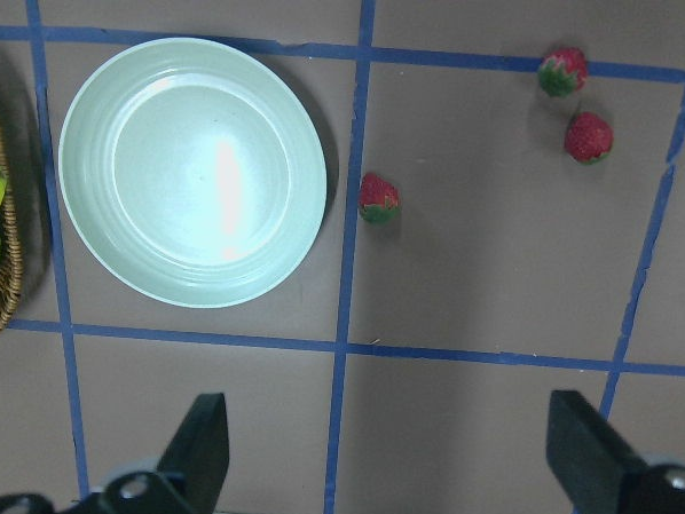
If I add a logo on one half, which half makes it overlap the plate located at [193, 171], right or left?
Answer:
Left.
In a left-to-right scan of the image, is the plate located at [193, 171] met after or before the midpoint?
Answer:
Before.
